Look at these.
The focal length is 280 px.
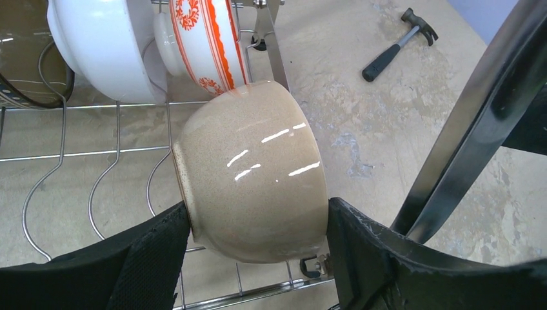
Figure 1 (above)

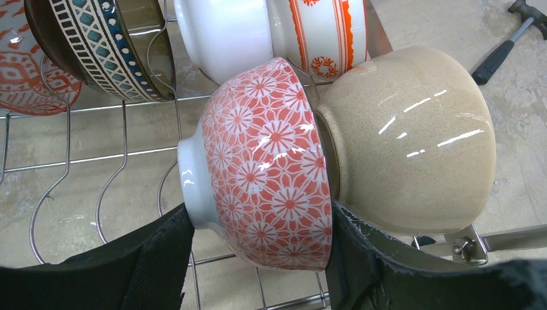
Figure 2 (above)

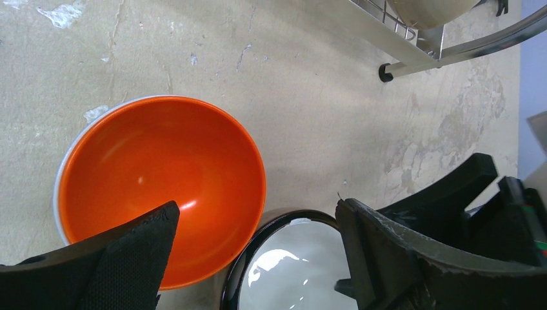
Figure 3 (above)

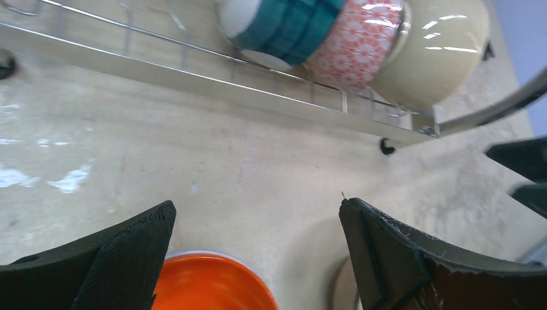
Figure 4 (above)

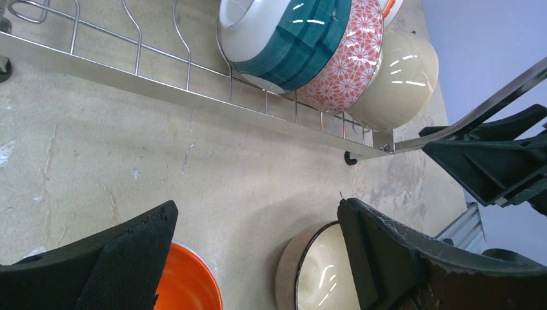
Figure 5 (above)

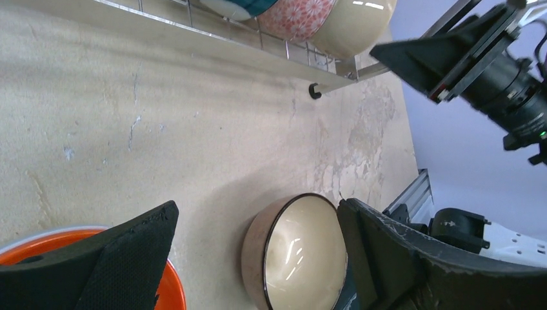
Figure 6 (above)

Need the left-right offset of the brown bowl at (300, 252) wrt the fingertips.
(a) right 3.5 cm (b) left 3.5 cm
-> a
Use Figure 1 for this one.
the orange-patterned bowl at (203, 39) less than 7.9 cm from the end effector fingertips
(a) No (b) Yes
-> a
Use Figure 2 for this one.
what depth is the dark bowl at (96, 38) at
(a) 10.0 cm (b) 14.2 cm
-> b
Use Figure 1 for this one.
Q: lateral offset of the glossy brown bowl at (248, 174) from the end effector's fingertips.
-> left 0.5 cm
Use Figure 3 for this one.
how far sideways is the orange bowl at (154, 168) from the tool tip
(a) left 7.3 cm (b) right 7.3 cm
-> a
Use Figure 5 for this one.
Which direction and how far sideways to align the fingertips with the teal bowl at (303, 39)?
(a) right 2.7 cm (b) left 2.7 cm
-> a
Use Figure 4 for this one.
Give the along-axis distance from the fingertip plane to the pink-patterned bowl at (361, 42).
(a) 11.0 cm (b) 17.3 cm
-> a
